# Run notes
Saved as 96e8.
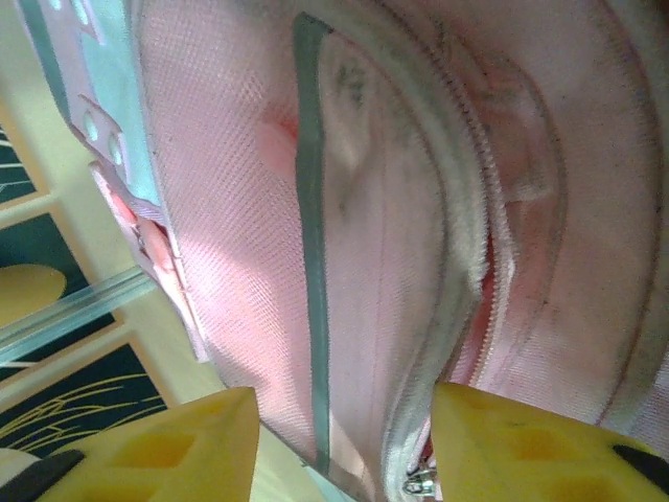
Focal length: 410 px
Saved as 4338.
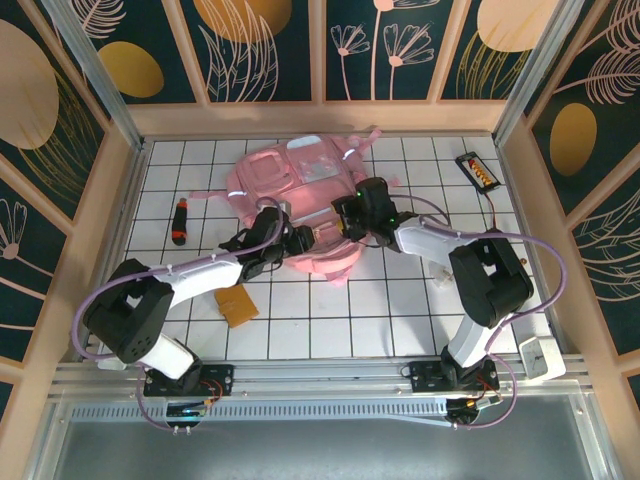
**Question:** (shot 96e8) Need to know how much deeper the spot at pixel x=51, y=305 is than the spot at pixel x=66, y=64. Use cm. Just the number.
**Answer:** 48.0

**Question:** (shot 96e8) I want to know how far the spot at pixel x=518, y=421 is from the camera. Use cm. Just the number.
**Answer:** 7.1

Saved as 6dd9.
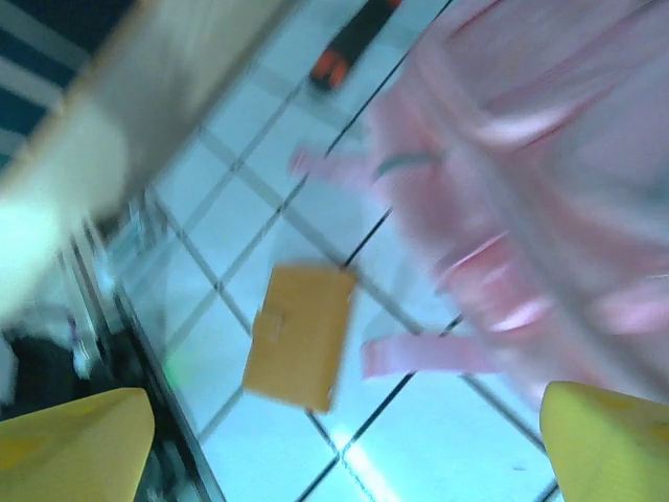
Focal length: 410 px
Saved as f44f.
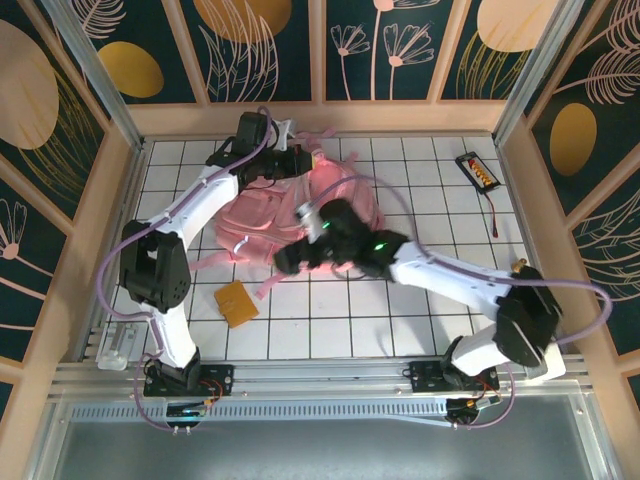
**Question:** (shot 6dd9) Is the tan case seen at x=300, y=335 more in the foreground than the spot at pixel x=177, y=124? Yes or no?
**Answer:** yes

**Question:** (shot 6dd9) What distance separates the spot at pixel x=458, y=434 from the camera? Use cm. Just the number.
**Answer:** 25.2

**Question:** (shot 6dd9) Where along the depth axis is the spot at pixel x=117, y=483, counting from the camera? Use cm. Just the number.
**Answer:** 8.1

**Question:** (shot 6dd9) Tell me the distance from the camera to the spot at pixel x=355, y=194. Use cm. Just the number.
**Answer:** 35.8

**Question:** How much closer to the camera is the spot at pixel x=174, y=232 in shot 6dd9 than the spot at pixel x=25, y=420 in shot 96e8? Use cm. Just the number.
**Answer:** 14.0

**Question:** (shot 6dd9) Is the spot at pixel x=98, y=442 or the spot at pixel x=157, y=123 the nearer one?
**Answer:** spot at pixel x=98, y=442

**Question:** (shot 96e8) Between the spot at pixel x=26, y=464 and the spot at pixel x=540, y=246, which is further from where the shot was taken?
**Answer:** spot at pixel x=26, y=464

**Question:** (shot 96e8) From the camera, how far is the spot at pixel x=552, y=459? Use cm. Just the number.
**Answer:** 6.4

